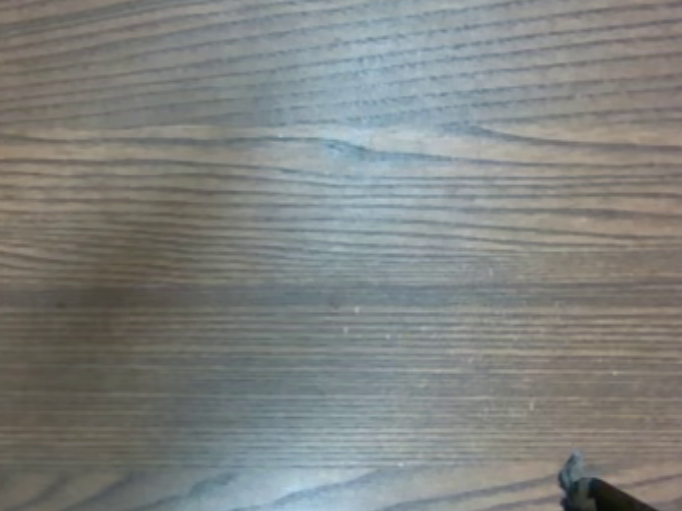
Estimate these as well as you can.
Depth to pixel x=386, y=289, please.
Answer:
0.305 metres
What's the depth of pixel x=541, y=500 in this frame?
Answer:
0.327 metres
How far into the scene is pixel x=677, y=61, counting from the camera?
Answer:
0.312 metres
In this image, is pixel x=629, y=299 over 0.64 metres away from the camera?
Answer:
no
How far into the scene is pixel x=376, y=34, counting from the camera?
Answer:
0.293 metres
